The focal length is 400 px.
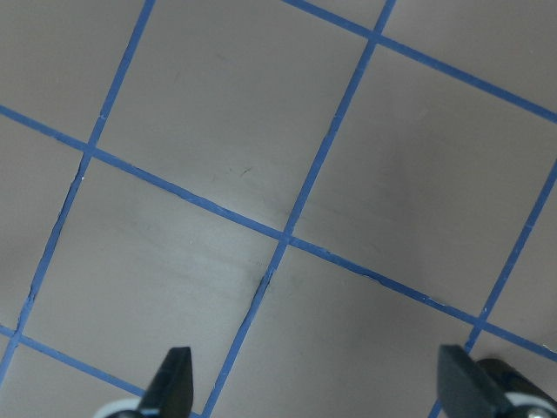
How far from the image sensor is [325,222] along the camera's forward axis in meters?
0.452

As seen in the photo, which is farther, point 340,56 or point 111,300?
point 111,300

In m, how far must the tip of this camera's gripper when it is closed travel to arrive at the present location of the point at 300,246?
0.295

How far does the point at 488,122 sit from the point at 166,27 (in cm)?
36.7

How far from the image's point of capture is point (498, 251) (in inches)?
17.69

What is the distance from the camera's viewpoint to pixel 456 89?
437 mm

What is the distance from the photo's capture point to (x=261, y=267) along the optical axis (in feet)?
1.503

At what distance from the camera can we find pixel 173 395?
12.2 cm

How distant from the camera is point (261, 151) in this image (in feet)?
1.472

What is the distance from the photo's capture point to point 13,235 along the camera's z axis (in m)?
0.464

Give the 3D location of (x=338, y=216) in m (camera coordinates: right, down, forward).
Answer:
(0.063, 0.009, 0.452)

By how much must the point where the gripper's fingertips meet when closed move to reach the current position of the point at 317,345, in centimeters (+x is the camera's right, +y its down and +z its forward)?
(2.8, 9.9, 30.3)

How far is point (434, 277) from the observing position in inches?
17.85

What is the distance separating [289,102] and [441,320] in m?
0.300

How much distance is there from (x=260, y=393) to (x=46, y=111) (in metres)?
0.404

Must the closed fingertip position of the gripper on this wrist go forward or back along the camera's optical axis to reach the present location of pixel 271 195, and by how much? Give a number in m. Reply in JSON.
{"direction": "forward", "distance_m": 0.291}

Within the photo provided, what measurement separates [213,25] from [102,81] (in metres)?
0.139

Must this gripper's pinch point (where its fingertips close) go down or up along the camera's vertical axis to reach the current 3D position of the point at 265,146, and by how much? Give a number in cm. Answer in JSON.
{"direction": "up", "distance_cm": 12.7}

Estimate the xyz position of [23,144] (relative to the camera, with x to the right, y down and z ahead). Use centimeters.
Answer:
(-29.4, -7.2, 45.6)

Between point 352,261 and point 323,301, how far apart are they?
56 millimetres

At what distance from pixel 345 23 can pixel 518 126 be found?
21.9 cm

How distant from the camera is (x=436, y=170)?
1.459 feet

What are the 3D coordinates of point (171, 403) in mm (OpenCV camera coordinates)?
(-33, 58, 120)

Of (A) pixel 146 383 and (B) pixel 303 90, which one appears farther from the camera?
(A) pixel 146 383
